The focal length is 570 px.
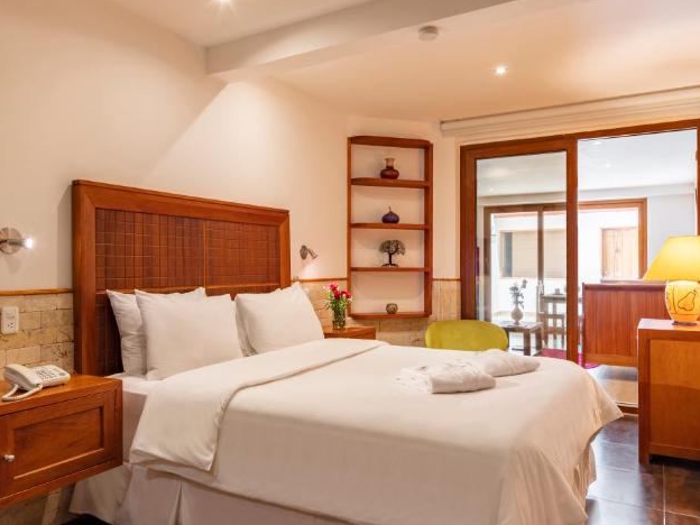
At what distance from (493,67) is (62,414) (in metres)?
3.28

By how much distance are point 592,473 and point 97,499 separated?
2.50 meters

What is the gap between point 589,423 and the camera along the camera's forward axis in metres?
2.45

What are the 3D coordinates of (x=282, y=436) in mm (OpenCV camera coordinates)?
(-246, 637, 2051)

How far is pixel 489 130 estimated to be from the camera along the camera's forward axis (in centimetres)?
508

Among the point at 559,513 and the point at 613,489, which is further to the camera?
the point at 613,489

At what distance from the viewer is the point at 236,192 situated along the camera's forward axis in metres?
3.84

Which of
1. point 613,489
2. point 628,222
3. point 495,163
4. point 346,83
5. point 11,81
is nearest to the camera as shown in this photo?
point 11,81

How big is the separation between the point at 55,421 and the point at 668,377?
3333 mm

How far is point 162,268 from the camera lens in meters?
3.21

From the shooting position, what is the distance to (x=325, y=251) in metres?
4.72

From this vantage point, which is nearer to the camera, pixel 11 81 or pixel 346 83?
pixel 11 81

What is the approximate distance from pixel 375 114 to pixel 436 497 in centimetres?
398

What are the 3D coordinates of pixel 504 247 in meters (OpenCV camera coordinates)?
(1.45, -0.13, 5.35)

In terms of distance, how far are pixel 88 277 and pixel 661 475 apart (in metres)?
3.35

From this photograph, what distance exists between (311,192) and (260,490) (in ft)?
9.47

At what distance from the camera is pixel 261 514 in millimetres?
2158

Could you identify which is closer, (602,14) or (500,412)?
(500,412)

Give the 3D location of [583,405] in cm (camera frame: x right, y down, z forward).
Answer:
(101, 62, 242)

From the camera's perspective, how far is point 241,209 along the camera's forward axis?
379cm

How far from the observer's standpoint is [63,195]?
2785 mm

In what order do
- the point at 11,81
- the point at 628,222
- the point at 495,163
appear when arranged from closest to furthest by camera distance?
the point at 11,81
the point at 495,163
the point at 628,222

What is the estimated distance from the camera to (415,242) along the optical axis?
5315mm
